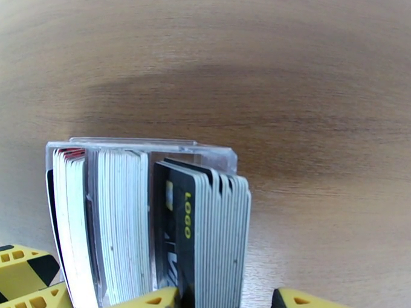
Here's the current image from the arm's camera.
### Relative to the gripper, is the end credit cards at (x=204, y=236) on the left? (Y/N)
Y.

